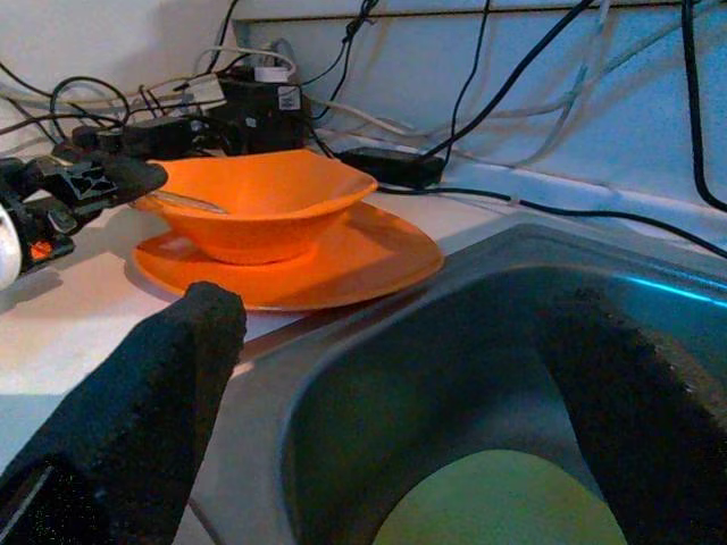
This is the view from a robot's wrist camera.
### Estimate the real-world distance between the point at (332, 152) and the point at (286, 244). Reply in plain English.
From the point at (332, 152) to the point at (286, 244) it is 0.376 m.

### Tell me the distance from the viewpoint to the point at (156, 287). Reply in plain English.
Seen from the camera, the point at (156, 287) lies at a depth of 0.325 m.

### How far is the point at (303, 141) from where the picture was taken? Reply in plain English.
The camera sees the point at (303, 141) at a depth of 0.736 m.

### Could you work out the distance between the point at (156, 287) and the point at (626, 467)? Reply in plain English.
The direct distance between the point at (156, 287) and the point at (626, 467) works out to 0.316 m.

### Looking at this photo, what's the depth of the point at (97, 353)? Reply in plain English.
Seen from the camera, the point at (97, 353) lies at a depth of 0.256 m.

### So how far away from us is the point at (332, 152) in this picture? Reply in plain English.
The range from the camera to the point at (332, 152) is 0.677 m.

